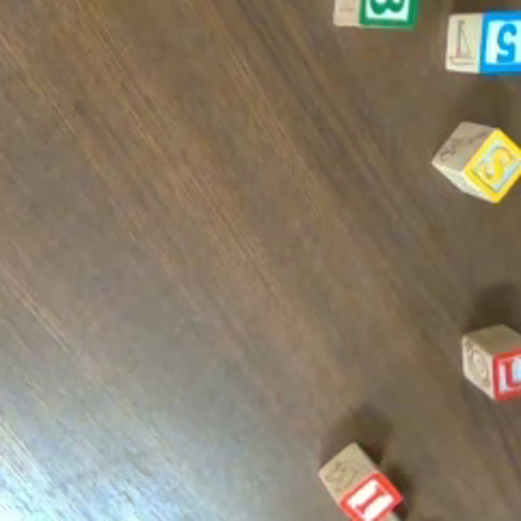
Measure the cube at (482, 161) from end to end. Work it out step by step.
Physical size ≈ 4.1 cm
Edges: (452, 137), (512, 186)
Apparent size = √((512 - 452)² + (186 - 137)²) = 77 px
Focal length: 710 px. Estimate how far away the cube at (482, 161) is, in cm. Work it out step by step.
Depth = focal length · physical size / apparent size = 710 · 4.1 / 77 = 37.8 cm
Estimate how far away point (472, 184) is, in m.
0.375
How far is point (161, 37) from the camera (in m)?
0.351
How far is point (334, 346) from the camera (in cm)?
41.4
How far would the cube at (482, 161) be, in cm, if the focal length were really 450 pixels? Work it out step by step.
Depth = focal length · physical size / apparent size = 450 · 4.1 / 77 = 24.0 cm
